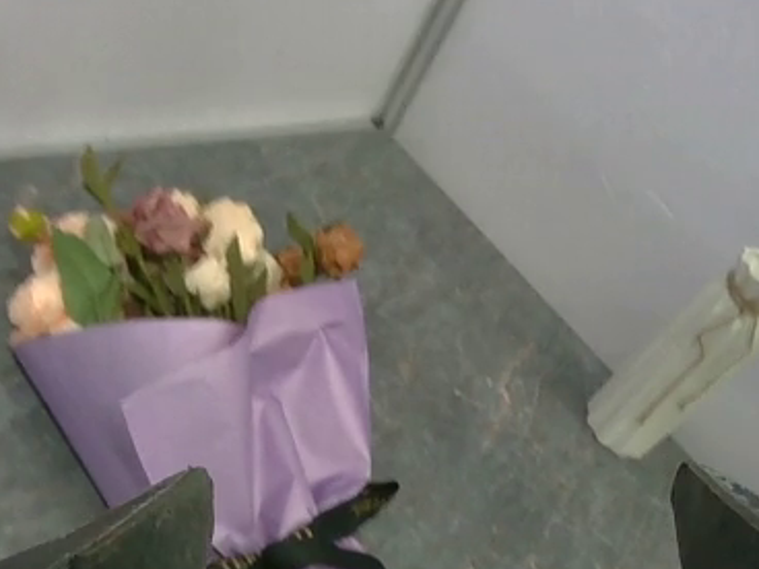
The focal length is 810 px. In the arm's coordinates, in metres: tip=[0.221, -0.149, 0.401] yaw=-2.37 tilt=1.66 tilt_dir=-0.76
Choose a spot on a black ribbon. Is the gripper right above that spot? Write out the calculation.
Black ribbon: pixel (304, 547)
Spot straight below the gripper: below the image
Offset right in the image ≈ 0.066 m
Offset up in the image ≈ 0.198 m
Image right, in the arm's axes = (cos(yaw), sin(yaw)) = (cos(-2.37), sin(-2.37)) = (-0.717, -0.697)
Image up, in the arm's axes = (-sin(yaw), cos(yaw)) = (0.697, -0.717)
Move = offset right × image right + offset up × image up = 0.066 × (-0.717, -0.697) + 0.198 × (0.697, -0.717) = (0.091, -0.188) m
Goal = tip + move = (0.221, -0.149) + (0.091, -0.188) = (0.312, -0.337) m
Distance to move = √(0.091² + (-0.188)²) = 0.209 m
Lined up (within 0.02 m)? 0.209 ≥ 0.02, so no
